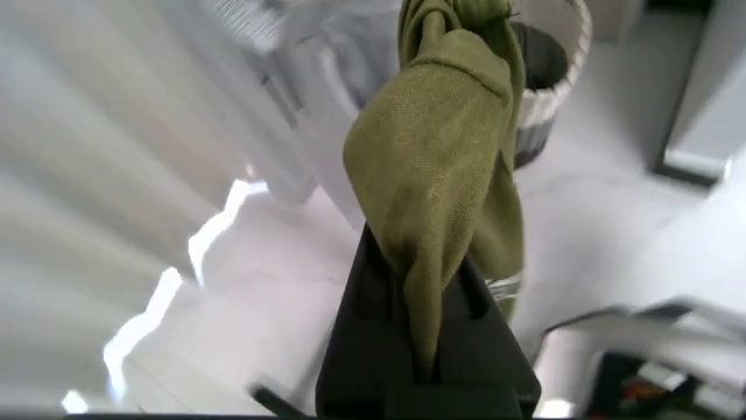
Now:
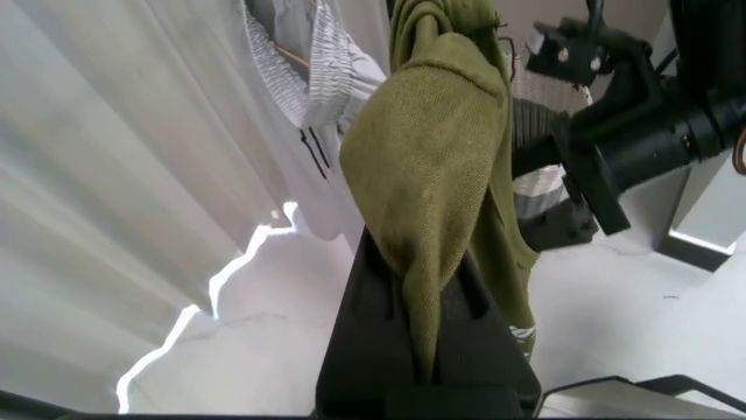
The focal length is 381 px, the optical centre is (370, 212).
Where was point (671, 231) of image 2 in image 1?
[667, 153]
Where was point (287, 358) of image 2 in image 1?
[279, 316]
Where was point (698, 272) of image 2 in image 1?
[692, 194]
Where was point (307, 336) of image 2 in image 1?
[297, 292]
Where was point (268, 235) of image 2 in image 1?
[248, 193]
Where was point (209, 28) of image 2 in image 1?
out of view
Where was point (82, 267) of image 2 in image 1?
[42, 245]
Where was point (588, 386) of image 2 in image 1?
[585, 321]
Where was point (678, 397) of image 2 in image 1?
[676, 324]
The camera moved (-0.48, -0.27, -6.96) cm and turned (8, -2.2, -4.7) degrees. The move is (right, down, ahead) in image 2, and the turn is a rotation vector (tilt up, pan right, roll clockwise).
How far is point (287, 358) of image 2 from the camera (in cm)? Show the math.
In image 1: (279, 316)
Lens distortion: small
With the camera's turn undone = (279, 316) rotated by (-8, 2.2, 4.7) degrees = (280, 367)
Parallax in y = 367 - 358 = 9 px, too small to triangulate
Depth by eye ≈ 120.3 cm
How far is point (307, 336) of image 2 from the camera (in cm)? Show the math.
In image 1: (297, 292)
Lens distortion: small
With the camera's turn undone = (297, 292) rotated by (-8, 2.2, 4.7) degrees = (301, 343)
Parallax in y = 343 - 336 = 7 px, too small to triangulate
Depth by eye ≈ 123.7 cm
